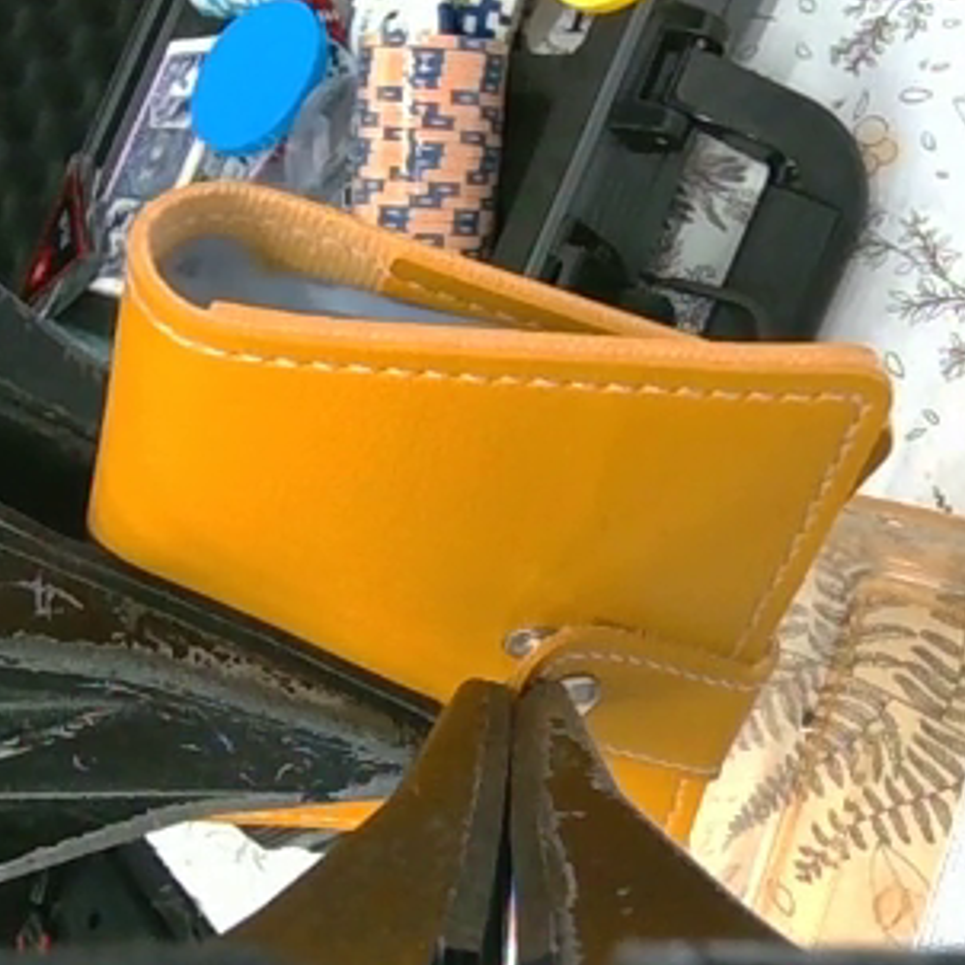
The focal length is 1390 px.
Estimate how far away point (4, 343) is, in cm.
14.8
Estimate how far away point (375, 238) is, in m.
0.129
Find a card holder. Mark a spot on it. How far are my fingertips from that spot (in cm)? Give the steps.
Where the fingertips would meet: at (510, 713), depth: about 14.9 cm
Card holder: at (519, 493), depth: about 12.7 cm
Forward = object depth - fingertip depth = 12.7 - 14.9 = -2.2 cm
Right of the fingertips: about 0.1 cm
Down from the fingertips: about -2.3 cm
Total distance = sqrt(forward^2 + right^2 + down^2) = sqrt((-2.2)^2 + 0.1^2 + (-2.3)^2) = 3.2 cm
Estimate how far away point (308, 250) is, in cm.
12.8
